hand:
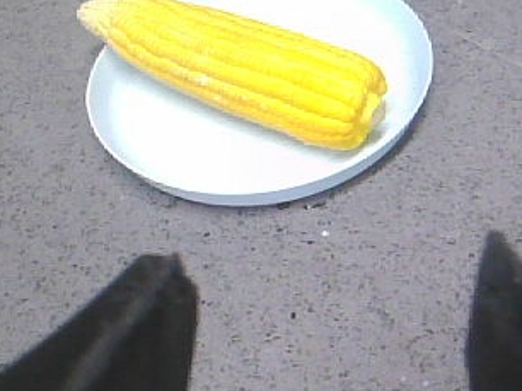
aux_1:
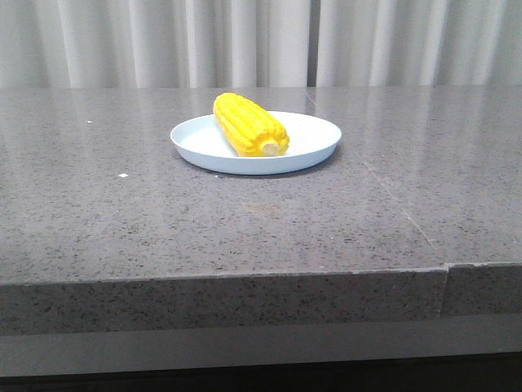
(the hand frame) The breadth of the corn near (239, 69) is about 4.7 centimeters.
